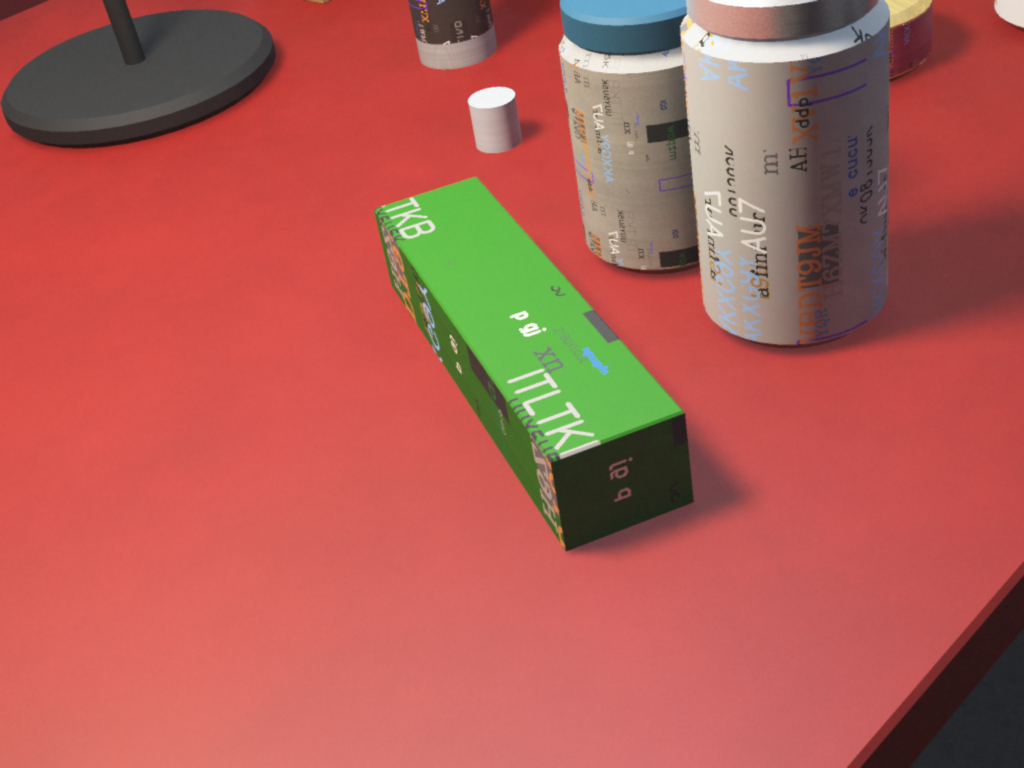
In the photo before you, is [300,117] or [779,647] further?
[300,117]

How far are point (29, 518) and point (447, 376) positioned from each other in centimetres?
16.6

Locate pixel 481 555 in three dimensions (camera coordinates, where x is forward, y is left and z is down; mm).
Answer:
(464, 10, 57)

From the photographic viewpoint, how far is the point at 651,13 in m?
0.521

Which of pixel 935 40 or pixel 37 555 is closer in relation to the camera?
pixel 37 555

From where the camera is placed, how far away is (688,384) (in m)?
0.523

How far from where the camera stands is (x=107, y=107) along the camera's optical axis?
2.560 feet

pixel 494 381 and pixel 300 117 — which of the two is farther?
pixel 300 117

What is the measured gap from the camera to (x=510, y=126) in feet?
2.285

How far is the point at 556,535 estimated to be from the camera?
0.463 meters

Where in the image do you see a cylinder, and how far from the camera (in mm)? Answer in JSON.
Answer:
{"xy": [495, 120], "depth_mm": 691}

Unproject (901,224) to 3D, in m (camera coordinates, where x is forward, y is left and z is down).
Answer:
(0.590, -0.165, -0.068)

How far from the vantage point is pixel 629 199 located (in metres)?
0.563

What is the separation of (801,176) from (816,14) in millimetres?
57

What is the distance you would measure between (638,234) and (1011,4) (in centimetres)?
28.3

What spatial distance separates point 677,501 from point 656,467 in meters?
0.019

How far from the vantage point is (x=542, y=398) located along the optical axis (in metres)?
0.462

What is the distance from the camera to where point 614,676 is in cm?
41.3
